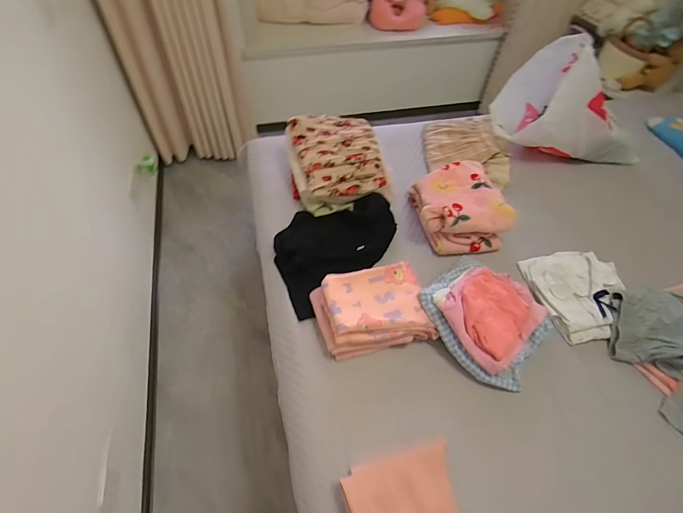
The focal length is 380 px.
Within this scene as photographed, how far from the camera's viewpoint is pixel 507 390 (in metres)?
0.872

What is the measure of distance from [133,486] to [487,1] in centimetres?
264.1

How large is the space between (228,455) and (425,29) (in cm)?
231.4

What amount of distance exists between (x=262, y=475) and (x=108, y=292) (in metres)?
0.762

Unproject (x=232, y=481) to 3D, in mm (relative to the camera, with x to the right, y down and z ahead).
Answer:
(-345, 711, 1198)

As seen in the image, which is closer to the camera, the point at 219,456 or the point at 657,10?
the point at 219,456

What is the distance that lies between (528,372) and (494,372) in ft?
0.317

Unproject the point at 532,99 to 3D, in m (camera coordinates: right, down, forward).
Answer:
(0.670, -0.549, 1.332)

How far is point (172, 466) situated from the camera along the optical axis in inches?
47.48

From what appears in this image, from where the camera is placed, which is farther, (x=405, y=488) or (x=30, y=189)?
(x=30, y=189)

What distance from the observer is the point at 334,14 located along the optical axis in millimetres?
2029

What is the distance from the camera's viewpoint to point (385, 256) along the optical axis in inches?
42.49

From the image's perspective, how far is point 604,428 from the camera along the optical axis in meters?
0.863

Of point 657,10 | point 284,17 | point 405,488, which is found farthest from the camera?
point 284,17

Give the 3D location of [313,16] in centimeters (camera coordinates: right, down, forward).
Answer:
(-15.3, -130.1, 206.0)

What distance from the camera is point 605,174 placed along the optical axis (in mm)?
1478

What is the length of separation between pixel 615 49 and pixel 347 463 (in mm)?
2124

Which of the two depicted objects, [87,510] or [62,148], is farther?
[62,148]

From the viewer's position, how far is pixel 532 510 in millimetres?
766

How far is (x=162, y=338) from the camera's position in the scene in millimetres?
1448

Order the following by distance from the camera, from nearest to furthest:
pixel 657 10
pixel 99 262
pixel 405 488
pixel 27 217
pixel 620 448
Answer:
pixel 405 488 < pixel 620 448 < pixel 27 217 < pixel 99 262 < pixel 657 10

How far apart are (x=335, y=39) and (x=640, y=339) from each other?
1.950 meters

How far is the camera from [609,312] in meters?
0.975
